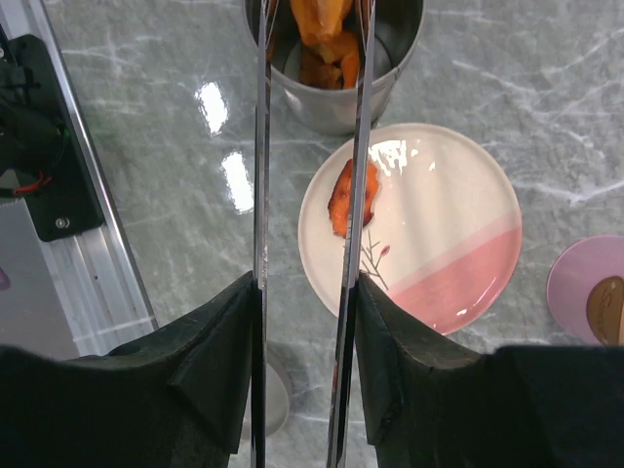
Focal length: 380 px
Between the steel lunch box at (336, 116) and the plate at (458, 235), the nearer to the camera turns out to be the steel lunch box.
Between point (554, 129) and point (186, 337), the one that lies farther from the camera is point (554, 129).
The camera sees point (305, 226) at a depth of 375 millimeters.
